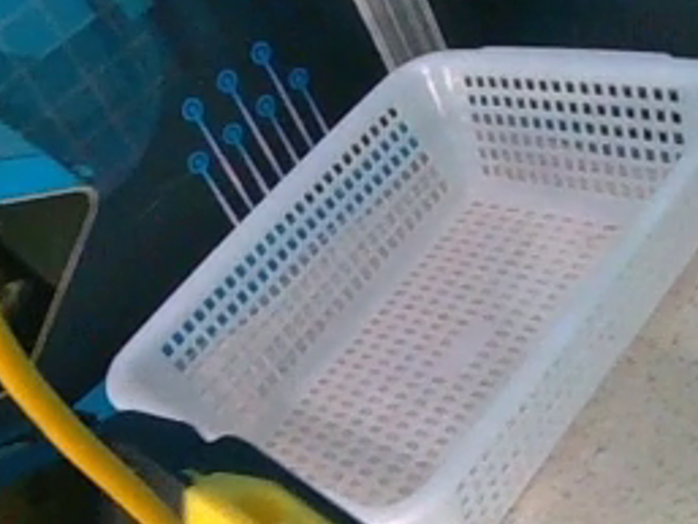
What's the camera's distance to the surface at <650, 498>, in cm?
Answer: I'd say 55.7 cm.
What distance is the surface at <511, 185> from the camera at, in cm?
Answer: Around 77.3 cm.
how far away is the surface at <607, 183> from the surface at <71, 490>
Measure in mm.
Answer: Close to 576 mm.
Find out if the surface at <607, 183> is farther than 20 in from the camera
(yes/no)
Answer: yes
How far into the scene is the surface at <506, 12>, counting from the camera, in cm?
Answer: About 81.4 cm from the camera.
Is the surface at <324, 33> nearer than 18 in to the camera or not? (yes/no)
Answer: no
